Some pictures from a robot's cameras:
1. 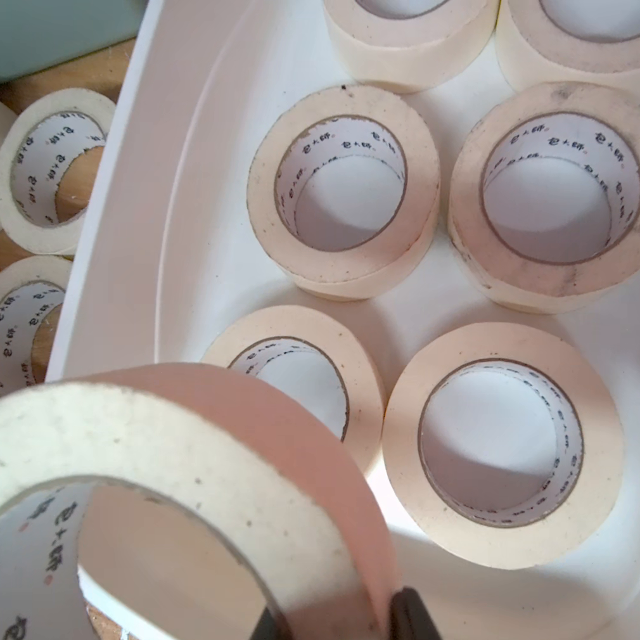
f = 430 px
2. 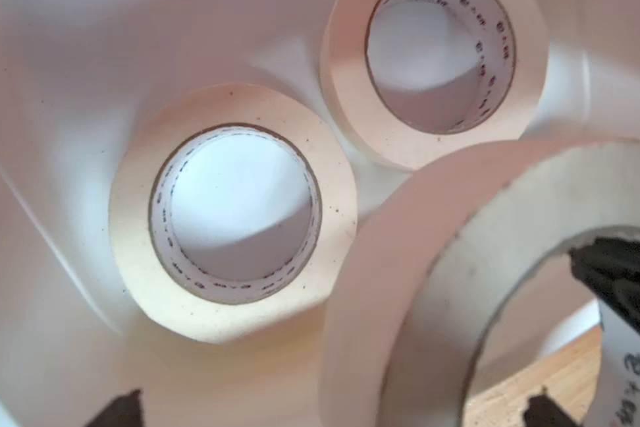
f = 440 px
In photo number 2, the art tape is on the left.
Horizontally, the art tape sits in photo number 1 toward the right.
